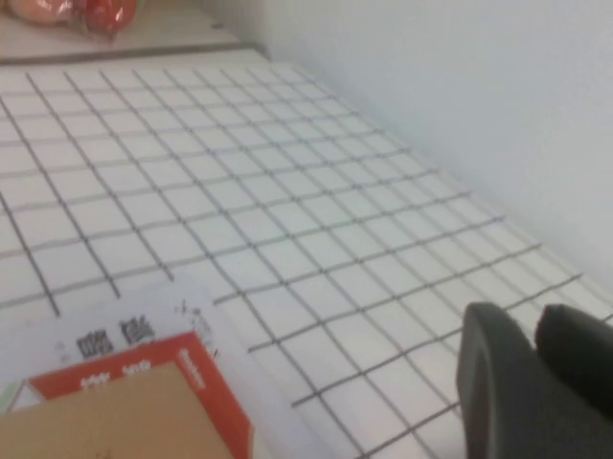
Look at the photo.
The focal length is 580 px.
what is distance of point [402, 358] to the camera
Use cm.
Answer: 40.8 cm
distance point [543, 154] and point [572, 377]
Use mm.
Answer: 544 mm
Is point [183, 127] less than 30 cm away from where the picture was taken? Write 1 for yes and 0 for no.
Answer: 0
